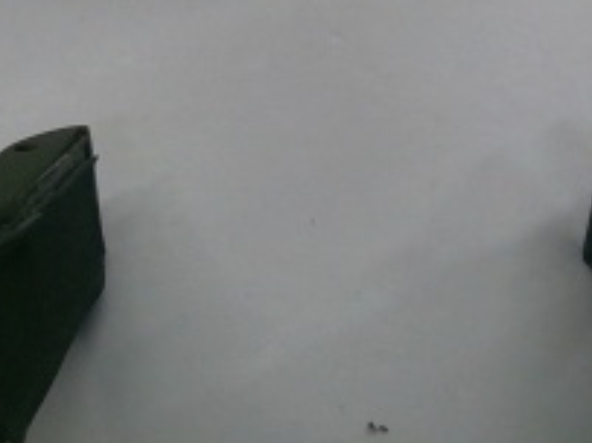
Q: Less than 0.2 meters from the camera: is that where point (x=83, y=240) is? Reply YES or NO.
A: YES.
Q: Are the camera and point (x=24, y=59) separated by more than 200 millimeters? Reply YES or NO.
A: NO.
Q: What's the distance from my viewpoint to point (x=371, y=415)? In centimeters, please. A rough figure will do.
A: 10 centimeters.
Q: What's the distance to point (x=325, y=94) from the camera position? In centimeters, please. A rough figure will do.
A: 12 centimeters.
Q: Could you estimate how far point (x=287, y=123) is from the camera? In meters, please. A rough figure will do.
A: 0.12 meters.
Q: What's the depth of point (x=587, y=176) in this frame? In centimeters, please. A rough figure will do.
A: 11 centimeters.
